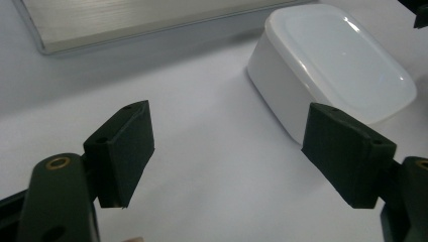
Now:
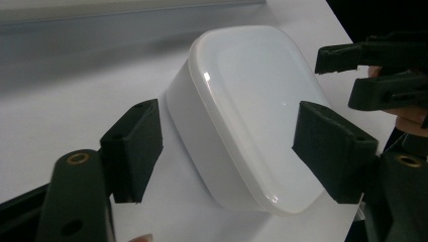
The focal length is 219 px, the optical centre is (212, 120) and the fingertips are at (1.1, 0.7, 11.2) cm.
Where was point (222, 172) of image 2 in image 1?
[299, 110]
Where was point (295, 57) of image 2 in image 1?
[350, 23]
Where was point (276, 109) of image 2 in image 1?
[337, 56]
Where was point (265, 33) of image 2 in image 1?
[321, 8]
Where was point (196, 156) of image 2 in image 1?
[274, 106]
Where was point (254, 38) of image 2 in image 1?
[313, 12]
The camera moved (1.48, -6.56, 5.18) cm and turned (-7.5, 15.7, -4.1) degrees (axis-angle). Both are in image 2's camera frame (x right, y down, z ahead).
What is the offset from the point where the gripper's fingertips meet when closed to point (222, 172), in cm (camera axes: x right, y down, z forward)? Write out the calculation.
Match in image 1: (299, 110)
Lens distortion: small
With the camera's turn undone = (299, 110) rotated by (7.5, -15.7, 4.1) degrees = (237, 86)
Parallax in y = 86 - 172 = -86 px
Pixels from centre = 86 - 120 = -34 px
Depth = (focal length * move down - pixels from centre * move ahead) / parallax = (219 * (-6.56) - (-34) * 5.18) / (-86) = (-1436.64 - (-176.12)) / (-86) = -1260.52 / (-86) = 14.7 cm
Right of the camera = (x - centre x) * depth / focal length = (222 - 212) * 14.7 / 219 = 0.7 cm
Down from the camera = (y - centre y) * depth / focal length = (172 - 120) * 14.7 / 219 = 3.5 cm
From the fingertips = (right, down, depth) - fingertips = (0.7, 3.5, 14.7) - (1.1, 0.7, 11.2) = (-0.4, 2.8, 3.5) cm
Would closing now pinch that exact spot? no
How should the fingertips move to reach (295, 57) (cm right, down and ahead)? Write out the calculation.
Match in image 1: (350, 23)
Lens distortion: small
With the camera's turn undone = (350, 23) rotated by (7.5, -15.7, 4.1) degrees = (289, 9)
Parallax in y = 9 - 57 = -48 px
Pixels from centre = 9 - 120 = -111 px
Depth = (focal length * move down - pixels from centre * move ahead) / parallax = (219 * (-6.56) - (-111) * 5.18) / (-48) = (-1436.64 - (-574.98)) / (-48) = -861.66 / (-48) = 18.0 cm
Right of the camera = (x - centre x) * depth / focal length = (295 - 212) * 18.0 / 219 = 6.8 cm
Down from the camera = (y - centre y) * depth / focal length = (57 - 120) * 18.0 / 219 = -5.2 cm
From the fingertips = (right, down, depth) - fingertips = (6.8, -5.2, 18.0) - (1.1, 0.7, 11.2) = (5.7, -5.9, 6.8) cm
Would closing now pinch that exact spot? no
